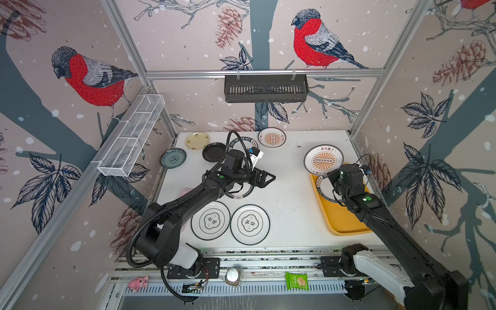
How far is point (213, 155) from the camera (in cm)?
110.0
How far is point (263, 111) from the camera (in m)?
1.160
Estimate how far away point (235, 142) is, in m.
1.169
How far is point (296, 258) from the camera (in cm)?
77.8
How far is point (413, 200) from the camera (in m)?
0.789
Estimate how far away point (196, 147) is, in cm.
114.4
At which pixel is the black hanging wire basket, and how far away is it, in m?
(237, 88), 0.955 m
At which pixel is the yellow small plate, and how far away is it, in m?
(194, 140), 1.186 m
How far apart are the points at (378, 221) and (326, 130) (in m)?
0.825
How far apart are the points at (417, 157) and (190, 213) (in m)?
0.880
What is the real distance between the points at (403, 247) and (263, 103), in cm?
89.1
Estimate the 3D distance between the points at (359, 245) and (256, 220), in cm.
41.5
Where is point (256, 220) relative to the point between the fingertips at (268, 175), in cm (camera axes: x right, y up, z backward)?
-4.9, -21.8, -5.5
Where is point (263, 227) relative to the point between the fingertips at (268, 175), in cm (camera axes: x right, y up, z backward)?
-1.8, -24.0, -3.6
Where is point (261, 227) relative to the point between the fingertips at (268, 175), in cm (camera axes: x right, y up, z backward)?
-2.9, -23.9, -3.3
